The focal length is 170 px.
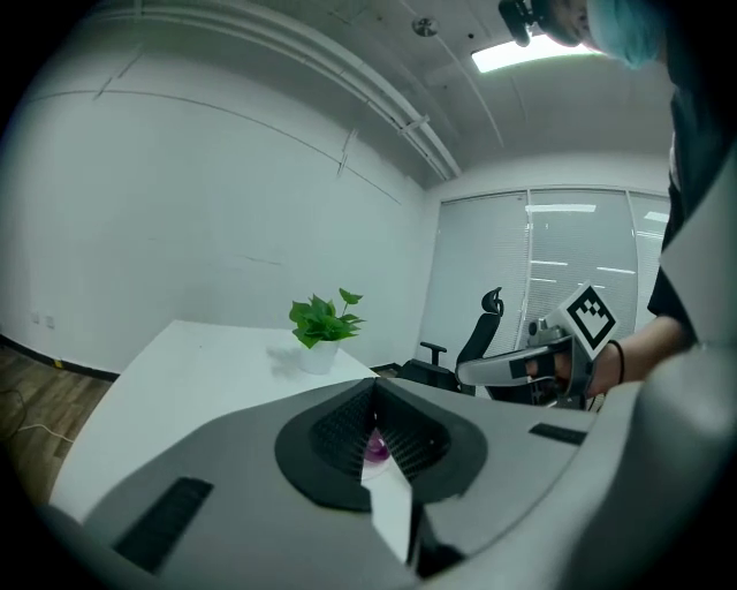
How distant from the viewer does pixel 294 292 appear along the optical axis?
53.03 inches

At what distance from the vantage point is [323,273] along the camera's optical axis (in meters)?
1.496

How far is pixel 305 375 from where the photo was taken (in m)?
0.396

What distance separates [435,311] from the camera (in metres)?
2.012

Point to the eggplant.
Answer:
(377,444)

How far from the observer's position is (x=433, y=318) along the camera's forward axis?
2019 millimetres

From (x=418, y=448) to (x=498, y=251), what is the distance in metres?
2.042

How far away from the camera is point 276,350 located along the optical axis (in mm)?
484

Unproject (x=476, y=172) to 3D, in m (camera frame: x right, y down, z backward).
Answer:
(1.344, -1.547, -1.751)

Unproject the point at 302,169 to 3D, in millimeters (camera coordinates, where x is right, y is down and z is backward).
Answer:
(-582, -1055, -1246)

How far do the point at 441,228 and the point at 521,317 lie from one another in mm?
1397

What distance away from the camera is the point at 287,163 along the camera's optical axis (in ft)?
3.793

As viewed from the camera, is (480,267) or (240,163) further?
(480,267)

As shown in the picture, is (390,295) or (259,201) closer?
(259,201)

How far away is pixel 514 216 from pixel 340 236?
71.48 inches

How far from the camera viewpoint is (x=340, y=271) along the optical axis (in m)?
1.601

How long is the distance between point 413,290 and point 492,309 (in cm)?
129.2

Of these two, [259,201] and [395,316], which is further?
[395,316]
